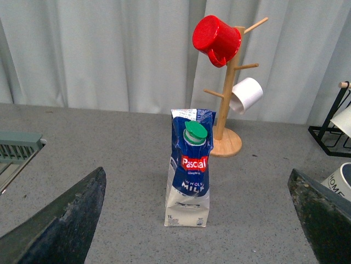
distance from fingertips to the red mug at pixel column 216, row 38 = 0.352 m
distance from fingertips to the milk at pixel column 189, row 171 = 0.188 m
